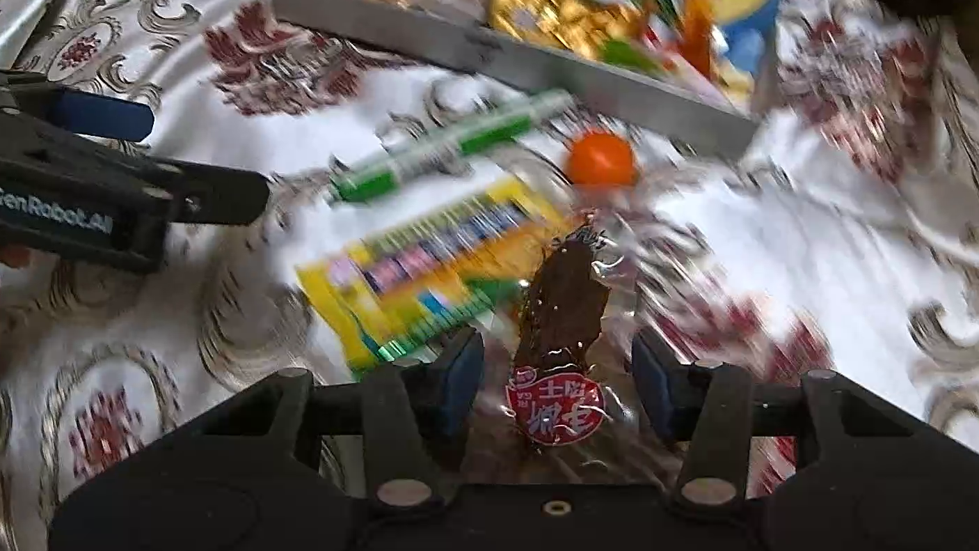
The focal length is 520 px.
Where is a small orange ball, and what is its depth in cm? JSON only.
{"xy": [600, 159], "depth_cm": 23.6}
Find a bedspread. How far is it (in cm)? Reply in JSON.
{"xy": [948, 282], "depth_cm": 19.3}
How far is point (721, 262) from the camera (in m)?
0.21
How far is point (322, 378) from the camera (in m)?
0.16
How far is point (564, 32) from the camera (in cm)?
29.8
